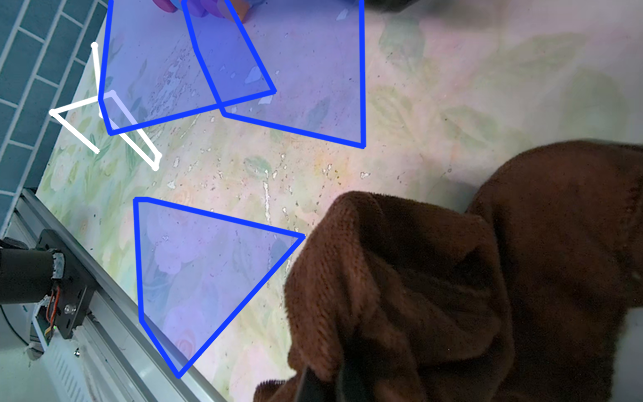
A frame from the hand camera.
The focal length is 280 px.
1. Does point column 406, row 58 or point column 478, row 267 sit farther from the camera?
point column 406, row 58
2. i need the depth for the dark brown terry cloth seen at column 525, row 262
13.0 centimeters
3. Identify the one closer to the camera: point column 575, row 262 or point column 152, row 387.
point column 575, row 262
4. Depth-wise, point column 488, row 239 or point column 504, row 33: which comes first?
point column 488, row 239
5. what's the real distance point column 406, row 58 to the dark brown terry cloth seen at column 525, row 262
14.1 centimeters
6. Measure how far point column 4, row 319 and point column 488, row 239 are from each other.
71.4 centimeters
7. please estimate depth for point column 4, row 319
46.9 centimeters
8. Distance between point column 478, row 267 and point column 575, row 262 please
4.4 centimeters
